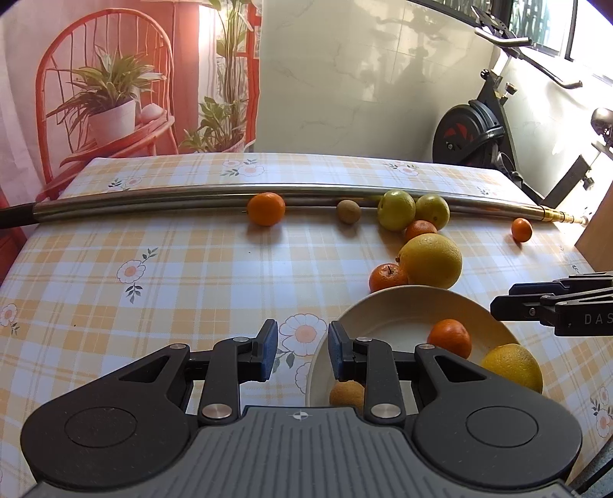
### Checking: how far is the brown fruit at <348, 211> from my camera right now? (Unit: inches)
The brown fruit at <348, 211> sits 12.5 inches from the camera.

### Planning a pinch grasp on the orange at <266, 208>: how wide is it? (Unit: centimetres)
For the orange at <266, 208>, the width is 4.1 centimetres.

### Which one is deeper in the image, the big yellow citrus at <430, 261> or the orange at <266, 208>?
In this photo, of the orange at <266, 208> and the big yellow citrus at <430, 261>, the more distant one is the orange.

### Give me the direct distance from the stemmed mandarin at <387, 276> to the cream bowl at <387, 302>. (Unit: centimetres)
The stemmed mandarin at <387, 276> and the cream bowl at <387, 302> are 2.6 centimetres apart.

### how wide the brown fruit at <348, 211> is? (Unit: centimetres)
The span of the brown fruit at <348, 211> from edge to edge is 3.0 centimetres.

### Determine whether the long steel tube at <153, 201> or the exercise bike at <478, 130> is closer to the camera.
Between the long steel tube at <153, 201> and the exercise bike at <478, 130>, the one more in the foreground is the long steel tube.

